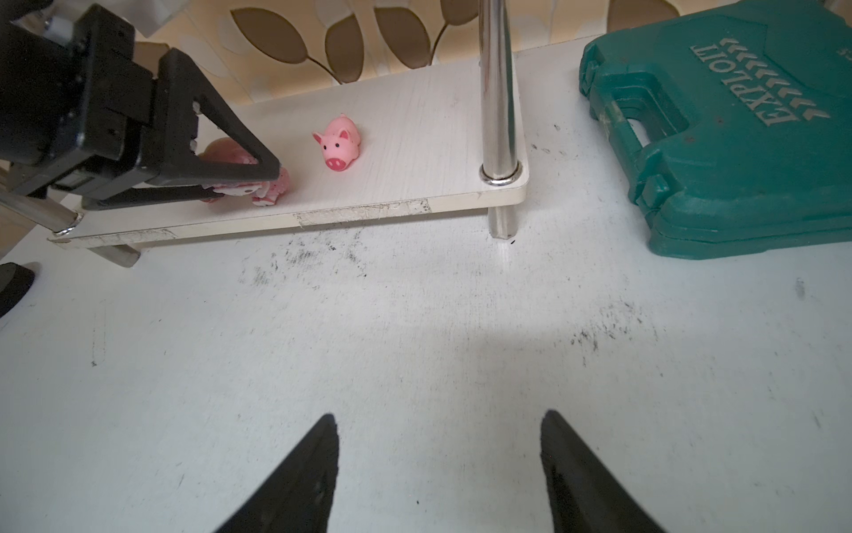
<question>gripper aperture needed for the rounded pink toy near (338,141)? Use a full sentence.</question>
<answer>The real-world width of the rounded pink toy near (338,141) is close to 3.7 cm.</answer>
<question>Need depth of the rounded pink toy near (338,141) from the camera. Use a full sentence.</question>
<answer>The rounded pink toy near (338,141) has a depth from the camera of 25.7 cm.</answer>
